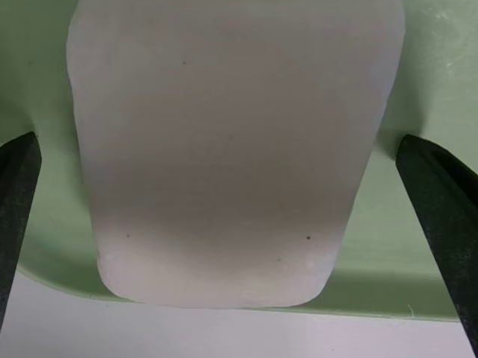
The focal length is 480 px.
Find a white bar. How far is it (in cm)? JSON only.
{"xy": [225, 129], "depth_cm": 9.2}
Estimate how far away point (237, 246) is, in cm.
11.2
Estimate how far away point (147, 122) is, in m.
0.092
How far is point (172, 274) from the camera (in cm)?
11.9
